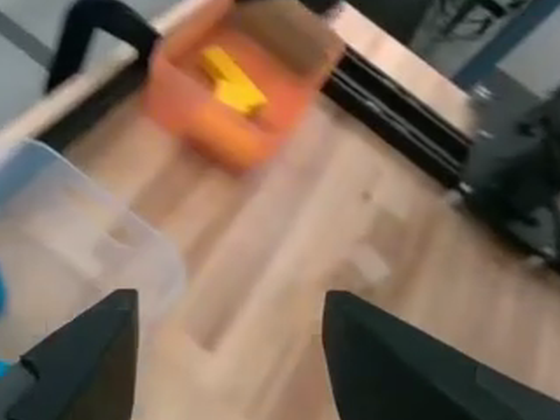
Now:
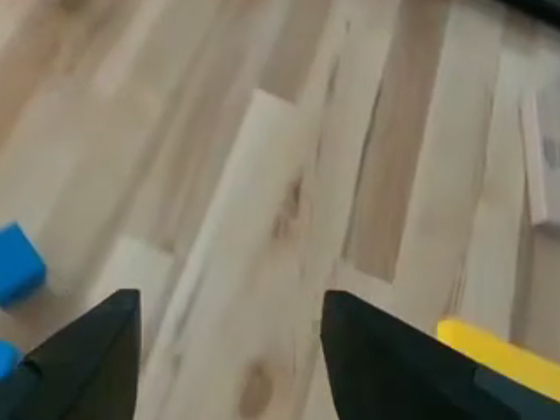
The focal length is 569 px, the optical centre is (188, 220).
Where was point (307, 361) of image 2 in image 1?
out of view
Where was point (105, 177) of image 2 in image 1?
out of view
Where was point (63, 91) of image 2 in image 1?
hidden
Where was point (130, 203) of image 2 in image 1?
out of view
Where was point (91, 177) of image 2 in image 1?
out of view
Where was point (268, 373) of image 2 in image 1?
out of view
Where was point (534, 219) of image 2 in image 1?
out of view
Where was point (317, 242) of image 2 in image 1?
out of view
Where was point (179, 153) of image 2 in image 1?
out of view
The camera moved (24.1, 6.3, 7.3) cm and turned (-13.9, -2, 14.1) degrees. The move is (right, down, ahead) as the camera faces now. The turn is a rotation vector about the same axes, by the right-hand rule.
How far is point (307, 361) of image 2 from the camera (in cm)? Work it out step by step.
Same point in image 1: out of view, so can't triangulate
Depth ≈ 34.2 cm
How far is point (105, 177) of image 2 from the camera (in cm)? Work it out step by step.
Same point in image 1: out of view, so can't triangulate
Depth ≈ 35.7 cm
